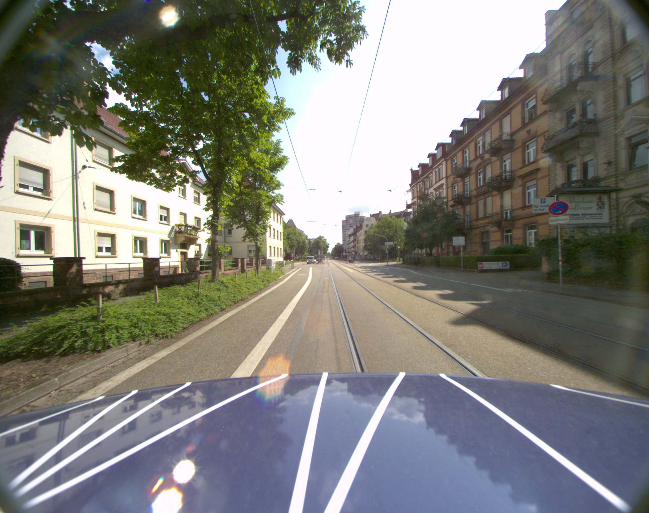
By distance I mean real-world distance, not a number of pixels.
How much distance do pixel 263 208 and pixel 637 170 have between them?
21692mm

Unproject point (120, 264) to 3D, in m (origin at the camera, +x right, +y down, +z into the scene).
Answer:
(-14.43, 0.40, 16.04)

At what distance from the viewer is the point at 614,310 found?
6836mm

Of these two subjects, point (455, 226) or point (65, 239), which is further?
point (455, 226)

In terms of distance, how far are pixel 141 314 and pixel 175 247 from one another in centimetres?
1959

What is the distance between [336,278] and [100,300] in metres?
13.8

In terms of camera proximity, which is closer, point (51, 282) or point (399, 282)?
point (51, 282)

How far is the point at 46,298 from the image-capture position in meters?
6.91

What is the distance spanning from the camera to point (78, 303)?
774 cm

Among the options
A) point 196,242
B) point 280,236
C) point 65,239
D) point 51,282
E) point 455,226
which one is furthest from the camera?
point 280,236

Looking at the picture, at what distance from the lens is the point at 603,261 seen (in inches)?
369

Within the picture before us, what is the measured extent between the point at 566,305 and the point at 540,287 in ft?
13.9

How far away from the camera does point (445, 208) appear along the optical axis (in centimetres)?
3319

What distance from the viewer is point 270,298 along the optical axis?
32.5 ft

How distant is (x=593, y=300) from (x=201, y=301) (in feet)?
42.7

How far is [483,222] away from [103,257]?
112 ft

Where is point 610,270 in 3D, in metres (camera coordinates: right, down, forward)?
(11.49, 0.46, 9.19)

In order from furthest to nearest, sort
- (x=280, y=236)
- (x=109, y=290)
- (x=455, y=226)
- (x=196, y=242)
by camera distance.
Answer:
(x=280, y=236)
(x=455, y=226)
(x=196, y=242)
(x=109, y=290)

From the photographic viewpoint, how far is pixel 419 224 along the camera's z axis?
97.4 feet

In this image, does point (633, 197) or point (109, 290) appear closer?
point (109, 290)

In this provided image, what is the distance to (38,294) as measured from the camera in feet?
22.3

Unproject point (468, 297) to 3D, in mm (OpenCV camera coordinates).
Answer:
(5608, 1516, 8938)

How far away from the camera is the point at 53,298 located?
7.10 metres
